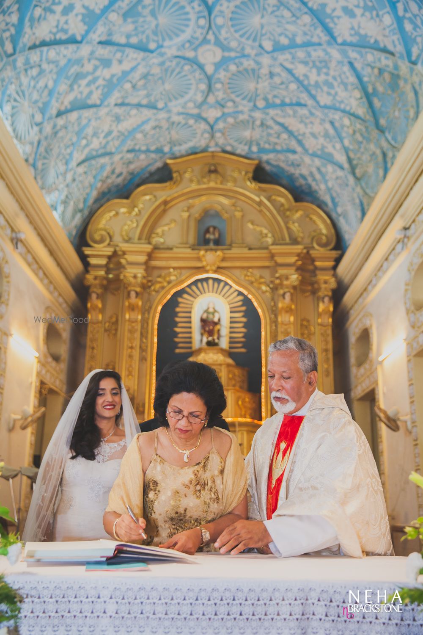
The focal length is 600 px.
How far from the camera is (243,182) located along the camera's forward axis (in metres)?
11.8

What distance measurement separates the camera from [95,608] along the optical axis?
63.9 inches

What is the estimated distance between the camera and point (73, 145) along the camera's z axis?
32.3ft

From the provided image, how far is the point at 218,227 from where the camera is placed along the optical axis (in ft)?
38.9

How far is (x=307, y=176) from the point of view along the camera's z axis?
11.5 metres

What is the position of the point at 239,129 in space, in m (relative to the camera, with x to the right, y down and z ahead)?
(0.51, -3.44, 10.94)

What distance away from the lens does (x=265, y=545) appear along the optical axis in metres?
2.35

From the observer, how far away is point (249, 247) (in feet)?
37.4

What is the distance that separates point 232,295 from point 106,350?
256 cm

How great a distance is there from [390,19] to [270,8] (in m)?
1.74

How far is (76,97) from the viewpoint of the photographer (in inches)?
358

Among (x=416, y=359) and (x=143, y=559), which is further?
(x=416, y=359)

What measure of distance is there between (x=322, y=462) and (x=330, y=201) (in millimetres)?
9328

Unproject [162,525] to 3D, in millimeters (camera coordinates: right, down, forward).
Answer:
(-222, 942, 2719)

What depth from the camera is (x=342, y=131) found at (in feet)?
31.8

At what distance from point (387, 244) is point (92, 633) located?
7491 millimetres

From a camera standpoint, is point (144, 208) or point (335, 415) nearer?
point (335, 415)

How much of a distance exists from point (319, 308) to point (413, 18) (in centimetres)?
533

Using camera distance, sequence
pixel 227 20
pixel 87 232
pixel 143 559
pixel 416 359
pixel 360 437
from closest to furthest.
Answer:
pixel 143 559
pixel 360 437
pixel 416 359
pixel 227 20
pixel 87 232

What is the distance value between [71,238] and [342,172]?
5040 mm

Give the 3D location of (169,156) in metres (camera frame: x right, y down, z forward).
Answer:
(-0.83, -3.15, 11.73)

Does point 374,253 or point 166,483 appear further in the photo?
point 374,253

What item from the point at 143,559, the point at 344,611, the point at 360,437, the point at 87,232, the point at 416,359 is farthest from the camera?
the point at 87,232
